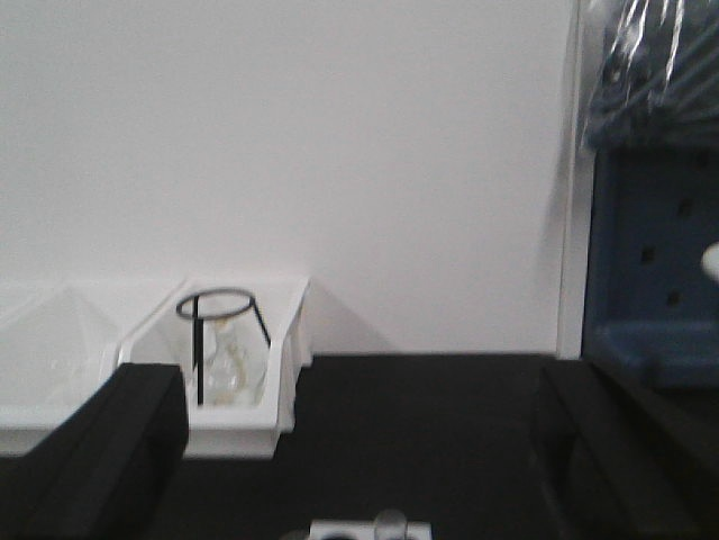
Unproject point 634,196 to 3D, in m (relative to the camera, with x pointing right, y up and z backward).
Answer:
(0.306, 0.063, -0.625)

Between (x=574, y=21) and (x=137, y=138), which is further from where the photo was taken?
(x=137, y=138)

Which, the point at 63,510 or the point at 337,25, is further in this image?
the point at 337,25

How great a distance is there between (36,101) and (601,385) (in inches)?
28.49

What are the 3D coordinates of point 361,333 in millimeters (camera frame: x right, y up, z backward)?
(3, -106, -728)

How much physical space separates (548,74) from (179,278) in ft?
1.662

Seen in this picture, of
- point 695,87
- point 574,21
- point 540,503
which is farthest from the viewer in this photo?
point 574,21

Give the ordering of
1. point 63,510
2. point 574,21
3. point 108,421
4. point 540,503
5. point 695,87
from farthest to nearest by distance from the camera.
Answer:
point 574,21
point 695,87
point 540,503
point 108,421
point 63,510

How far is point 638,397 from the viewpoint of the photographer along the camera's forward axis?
3.74 inches

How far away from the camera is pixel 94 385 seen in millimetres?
669

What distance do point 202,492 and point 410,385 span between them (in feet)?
0.855

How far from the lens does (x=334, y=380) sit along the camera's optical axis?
67.2 centimetres

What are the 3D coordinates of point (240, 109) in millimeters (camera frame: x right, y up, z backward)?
(-137, 166, -649)

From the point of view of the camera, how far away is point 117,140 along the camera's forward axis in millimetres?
665

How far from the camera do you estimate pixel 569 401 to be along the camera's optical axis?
0.319ft

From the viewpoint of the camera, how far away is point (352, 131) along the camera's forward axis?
0.651 meters

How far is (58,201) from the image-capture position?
69.1cm

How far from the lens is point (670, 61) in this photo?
535mm

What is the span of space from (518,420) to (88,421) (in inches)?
22.03

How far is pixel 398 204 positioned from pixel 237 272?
222 mm

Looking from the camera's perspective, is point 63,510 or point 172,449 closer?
point 63,510

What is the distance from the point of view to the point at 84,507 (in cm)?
7.3

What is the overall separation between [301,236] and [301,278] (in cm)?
5.4
